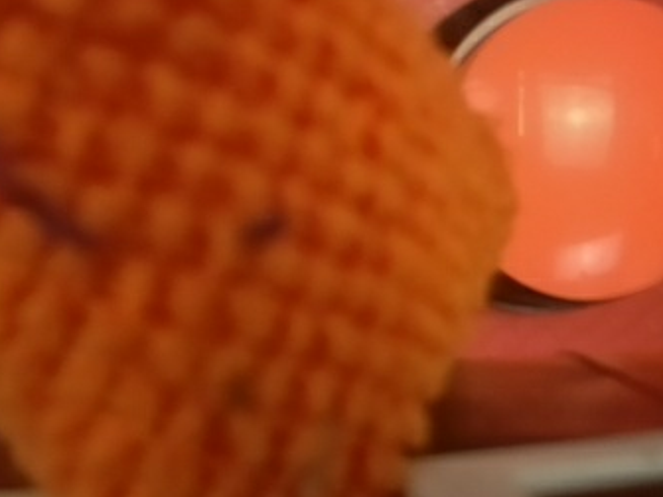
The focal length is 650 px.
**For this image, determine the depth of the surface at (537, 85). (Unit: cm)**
15.5 cm.

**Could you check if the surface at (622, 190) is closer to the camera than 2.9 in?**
No.

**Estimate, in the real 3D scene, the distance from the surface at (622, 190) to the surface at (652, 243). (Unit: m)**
0.015 m.

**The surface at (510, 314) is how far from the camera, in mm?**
197 mm.

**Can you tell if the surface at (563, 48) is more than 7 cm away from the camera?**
Yes.

